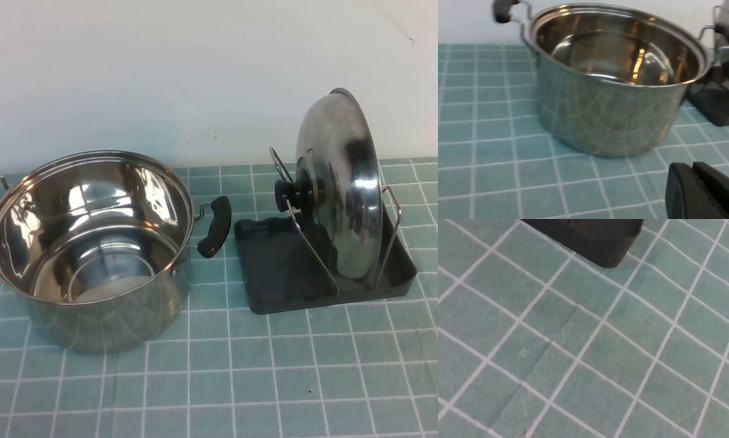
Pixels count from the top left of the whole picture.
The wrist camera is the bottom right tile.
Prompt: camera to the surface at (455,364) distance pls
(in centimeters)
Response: 32.1 centimeters

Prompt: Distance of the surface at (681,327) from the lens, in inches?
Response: 16.0 inches

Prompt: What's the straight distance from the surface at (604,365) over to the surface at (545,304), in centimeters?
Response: 5.9 centimeters

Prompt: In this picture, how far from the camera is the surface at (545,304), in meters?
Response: 0.370 meters

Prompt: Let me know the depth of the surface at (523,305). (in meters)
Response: 0.362 meters

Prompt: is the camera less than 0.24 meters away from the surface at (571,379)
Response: No

